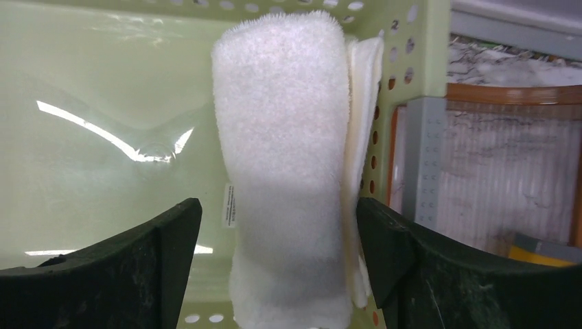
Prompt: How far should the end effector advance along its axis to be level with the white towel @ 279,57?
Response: 0.053 m ahead.

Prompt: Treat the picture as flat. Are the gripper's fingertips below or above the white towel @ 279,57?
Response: In the picture, the gripper's fingertips are below the white towel @ 279,57.

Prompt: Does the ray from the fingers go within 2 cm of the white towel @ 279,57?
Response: No

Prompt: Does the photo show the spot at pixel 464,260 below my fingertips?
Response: Yes.

